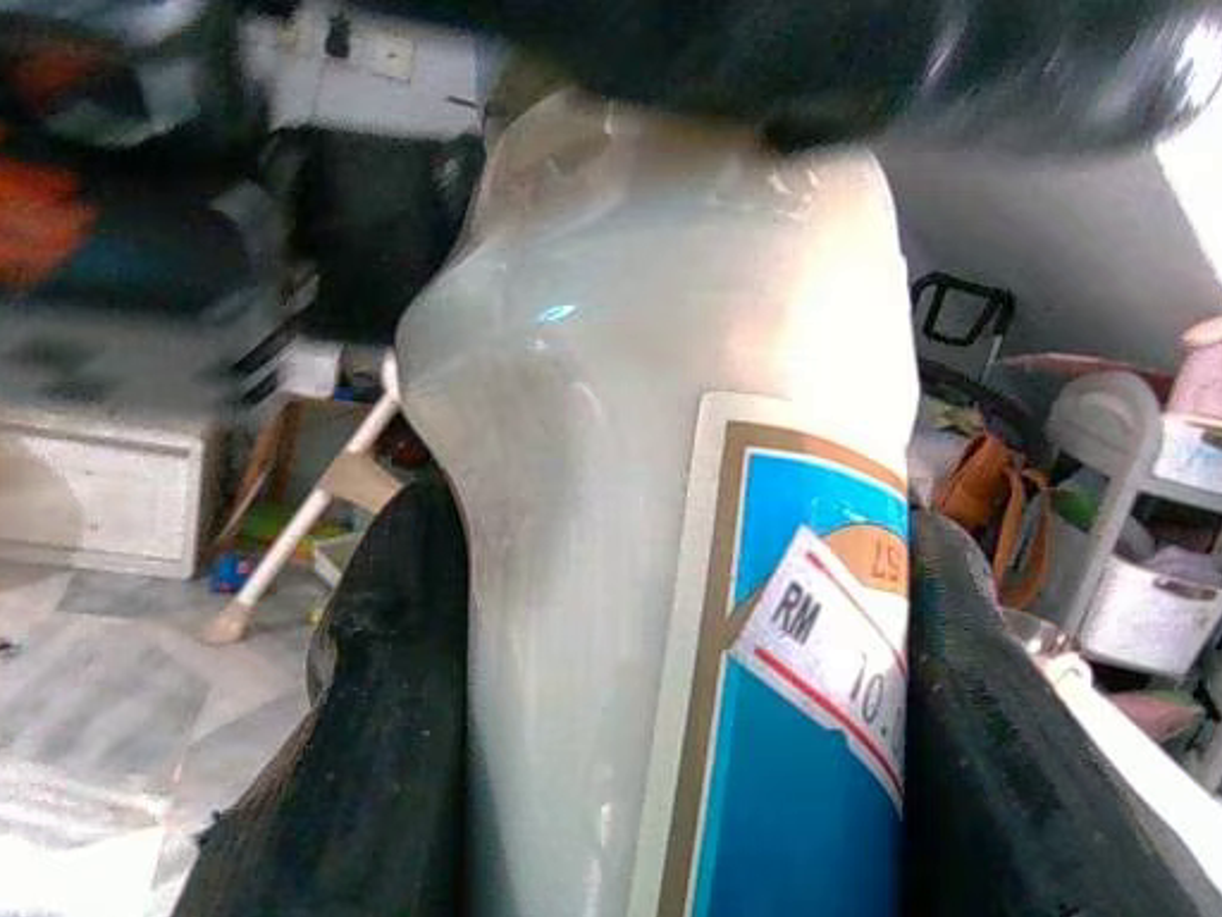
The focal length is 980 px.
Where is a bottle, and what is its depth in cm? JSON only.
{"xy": [662, 392], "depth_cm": 6.9}
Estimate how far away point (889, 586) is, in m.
0.072
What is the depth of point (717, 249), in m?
0.075
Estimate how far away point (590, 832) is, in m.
0.064
